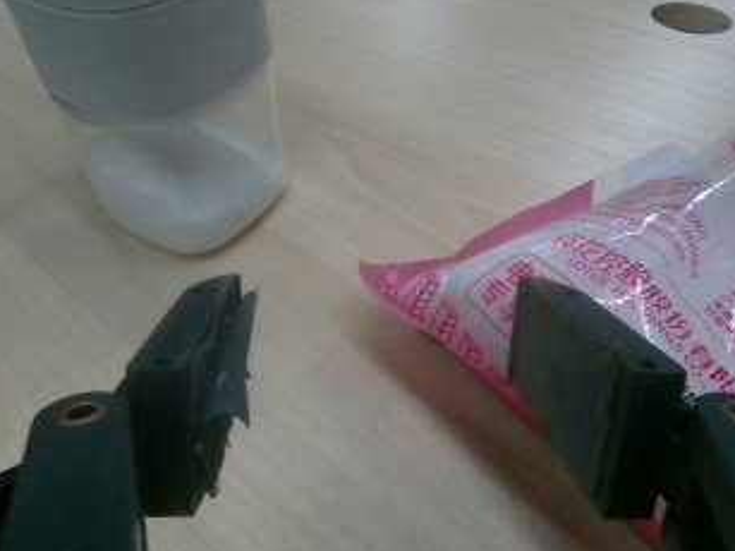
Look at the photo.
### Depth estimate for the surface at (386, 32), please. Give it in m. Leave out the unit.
0.356

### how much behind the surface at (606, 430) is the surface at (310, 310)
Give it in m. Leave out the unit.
0.130

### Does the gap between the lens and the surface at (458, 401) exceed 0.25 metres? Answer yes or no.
no

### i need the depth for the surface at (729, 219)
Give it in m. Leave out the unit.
0.163

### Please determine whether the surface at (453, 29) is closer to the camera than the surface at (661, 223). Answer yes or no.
no

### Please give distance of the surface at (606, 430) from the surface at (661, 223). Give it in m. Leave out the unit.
0.107

